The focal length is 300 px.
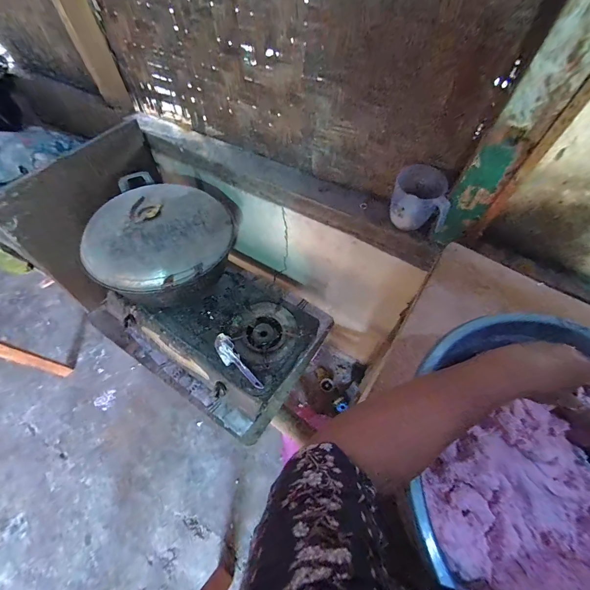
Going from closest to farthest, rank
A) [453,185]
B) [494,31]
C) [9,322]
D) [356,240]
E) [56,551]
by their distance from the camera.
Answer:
[494,31] < [453,185] < [356,240] < [56,551] < [9,322]

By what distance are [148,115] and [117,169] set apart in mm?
274

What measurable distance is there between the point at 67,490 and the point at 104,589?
1.275 ft

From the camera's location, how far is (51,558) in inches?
44.07

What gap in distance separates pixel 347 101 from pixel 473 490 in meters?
0.866

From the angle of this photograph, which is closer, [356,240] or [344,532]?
[344,532]

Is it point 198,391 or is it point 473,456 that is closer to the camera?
point 473,456

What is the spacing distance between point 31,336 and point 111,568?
118.8 centimetres

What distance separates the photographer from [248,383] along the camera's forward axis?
898 millimetres

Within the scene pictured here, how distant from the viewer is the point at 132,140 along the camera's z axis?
111.7 centimetres

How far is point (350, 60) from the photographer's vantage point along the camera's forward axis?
714 mm

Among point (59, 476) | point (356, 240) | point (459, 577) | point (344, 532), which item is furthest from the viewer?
point (59, 476)

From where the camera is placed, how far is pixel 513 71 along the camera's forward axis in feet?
1.903

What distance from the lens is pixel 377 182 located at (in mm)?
911

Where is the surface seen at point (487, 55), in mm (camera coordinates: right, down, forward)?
(369, -462, 578)

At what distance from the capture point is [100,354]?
154.3cm

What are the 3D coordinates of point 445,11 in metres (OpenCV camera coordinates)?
(0.283, -0.532, 0.564)

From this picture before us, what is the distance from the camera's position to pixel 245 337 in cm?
100.2

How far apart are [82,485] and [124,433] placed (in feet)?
0.739

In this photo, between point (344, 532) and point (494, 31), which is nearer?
point (344, 532)

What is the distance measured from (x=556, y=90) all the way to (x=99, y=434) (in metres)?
1.832

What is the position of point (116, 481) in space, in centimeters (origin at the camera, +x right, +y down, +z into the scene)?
(-73.9, 77.2, 124.5)

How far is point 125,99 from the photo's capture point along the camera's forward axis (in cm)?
118.7
